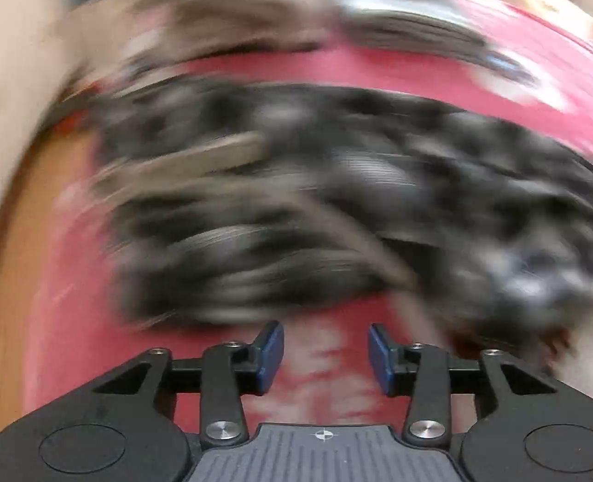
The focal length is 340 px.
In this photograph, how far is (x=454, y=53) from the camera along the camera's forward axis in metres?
0.41

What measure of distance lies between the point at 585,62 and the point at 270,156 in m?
0.96

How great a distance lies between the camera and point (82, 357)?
7.28 inches

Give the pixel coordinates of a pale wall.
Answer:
(7, 39)

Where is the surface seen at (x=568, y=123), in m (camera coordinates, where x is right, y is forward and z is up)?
(0.396, 0.369, 0.179)

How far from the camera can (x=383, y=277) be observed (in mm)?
214

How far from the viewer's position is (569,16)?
3.109ft

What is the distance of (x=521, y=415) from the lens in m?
0.06

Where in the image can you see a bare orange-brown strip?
(43, 205)

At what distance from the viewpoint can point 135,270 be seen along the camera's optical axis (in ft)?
0.69

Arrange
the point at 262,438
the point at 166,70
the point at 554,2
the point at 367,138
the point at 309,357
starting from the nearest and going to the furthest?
the point at 262,438
the point at 309,357
the point at 367,138
the point at 166,70
the point at 554,2

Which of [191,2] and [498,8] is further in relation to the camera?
[498,8]

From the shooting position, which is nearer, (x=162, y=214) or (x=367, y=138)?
(x=162, y=214)

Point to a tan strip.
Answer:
(214,154)

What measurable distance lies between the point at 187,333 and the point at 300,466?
161 mm

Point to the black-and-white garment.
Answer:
(324,205)

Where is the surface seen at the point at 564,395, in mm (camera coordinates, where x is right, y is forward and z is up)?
(64, 58, -37)

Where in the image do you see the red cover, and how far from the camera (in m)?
(416, 71), 0.384 m

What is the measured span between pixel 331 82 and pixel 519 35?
60.3 centimetres

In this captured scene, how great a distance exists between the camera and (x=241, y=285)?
0.21 meters

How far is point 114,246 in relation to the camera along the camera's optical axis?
0.733 feet

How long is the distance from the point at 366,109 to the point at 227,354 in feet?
0.87
